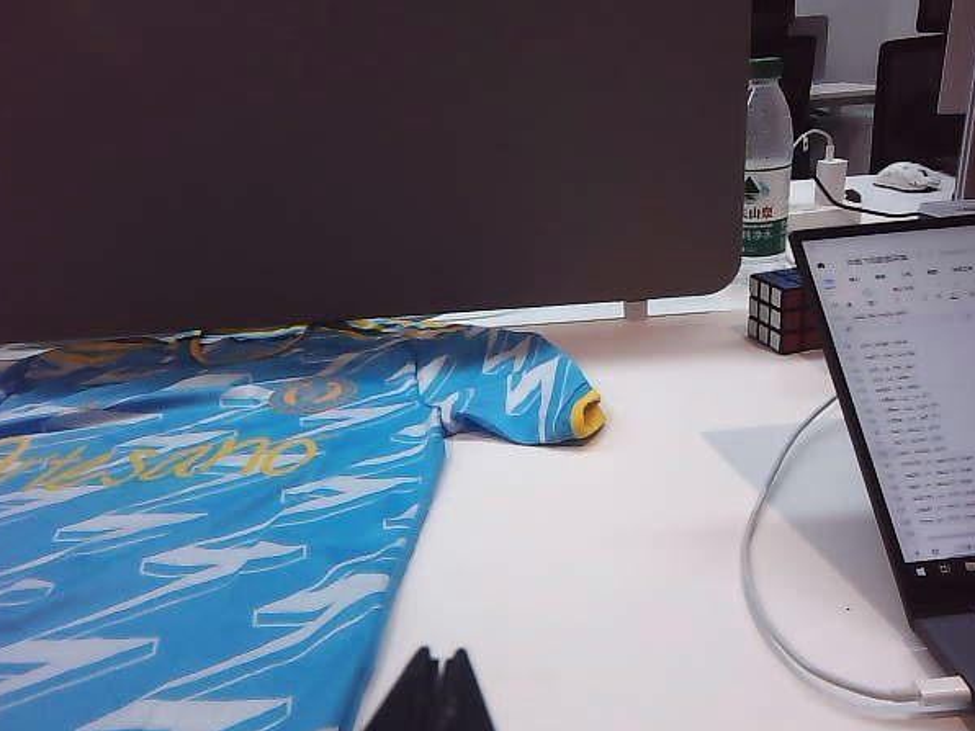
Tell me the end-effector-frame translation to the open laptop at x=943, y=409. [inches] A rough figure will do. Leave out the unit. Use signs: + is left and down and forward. [-8, 5, 10]
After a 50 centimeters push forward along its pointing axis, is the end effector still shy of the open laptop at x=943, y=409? No
